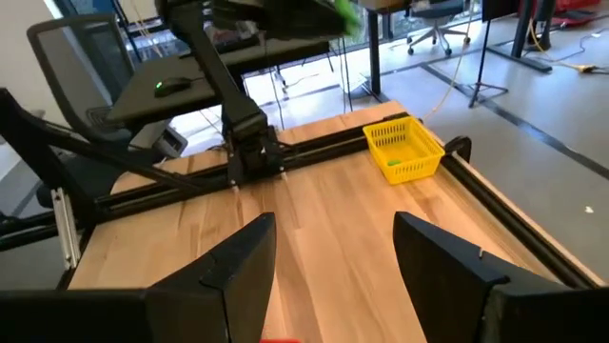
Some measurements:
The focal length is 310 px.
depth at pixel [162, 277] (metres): 0.511
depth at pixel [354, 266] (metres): 0.469
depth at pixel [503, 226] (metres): 0.477
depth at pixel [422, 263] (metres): 0.083
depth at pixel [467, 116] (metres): 2.267
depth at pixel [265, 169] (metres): 0.671
